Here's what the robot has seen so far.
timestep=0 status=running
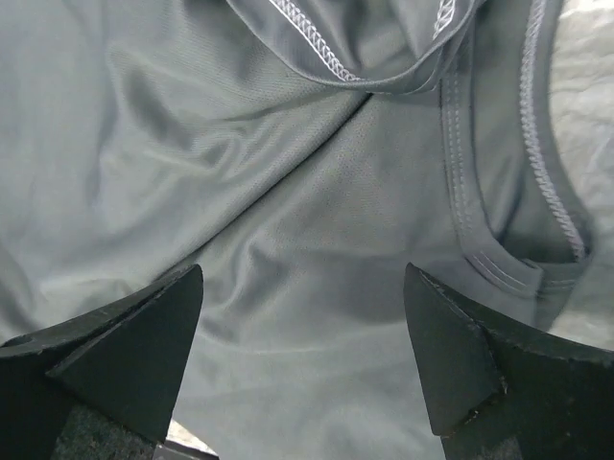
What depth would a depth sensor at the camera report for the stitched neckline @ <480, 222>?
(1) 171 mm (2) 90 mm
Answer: 1
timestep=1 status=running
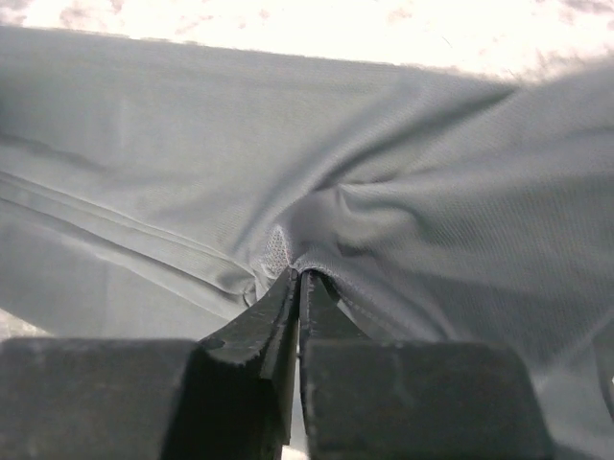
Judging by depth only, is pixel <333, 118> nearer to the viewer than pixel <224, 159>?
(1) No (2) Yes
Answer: 2
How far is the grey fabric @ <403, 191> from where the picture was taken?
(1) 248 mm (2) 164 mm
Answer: 2
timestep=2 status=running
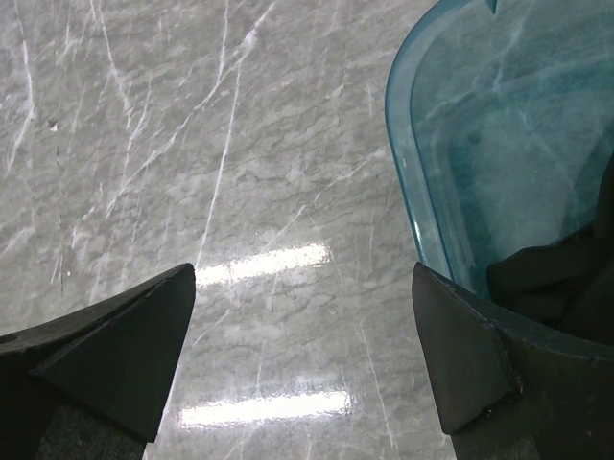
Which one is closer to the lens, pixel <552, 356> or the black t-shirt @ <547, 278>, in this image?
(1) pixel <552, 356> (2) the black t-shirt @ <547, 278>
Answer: 1
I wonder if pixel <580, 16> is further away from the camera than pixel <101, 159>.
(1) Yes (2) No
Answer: 2
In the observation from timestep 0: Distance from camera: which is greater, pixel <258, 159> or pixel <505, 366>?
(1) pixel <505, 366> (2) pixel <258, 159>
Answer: 2
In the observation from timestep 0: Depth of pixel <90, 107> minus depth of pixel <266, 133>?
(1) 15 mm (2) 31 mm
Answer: 2
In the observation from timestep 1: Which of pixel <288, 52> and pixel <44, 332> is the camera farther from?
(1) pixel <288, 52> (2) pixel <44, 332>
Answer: 2
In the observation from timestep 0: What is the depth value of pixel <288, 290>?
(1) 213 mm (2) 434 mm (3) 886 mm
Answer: 1
